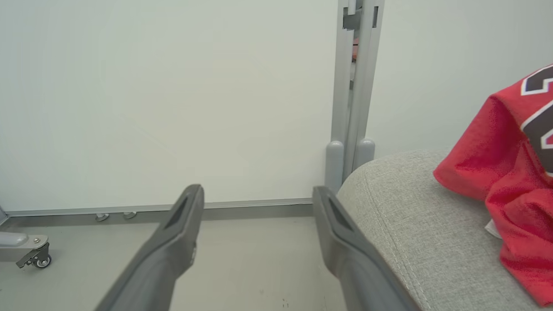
Input: How far is the spot at (25, 175) from me, looking through this camera?
(A) 37.3 cm
(B) 189.3 cm
(C) 64.1 cm
(D) 110.2 cm
Output: C
Input: How far is the spot at (317, 115) from me, looking through this camera?
(A) 60.5 cm
(B) 31.8 cm
Output: A
Input: How far is the spot at (396, 95) from me, looking through this camera?
(A) 59.1 cm
(B) 101.0 cm
(C) 34.6 cm
(D) 20.3 cm
Output: A
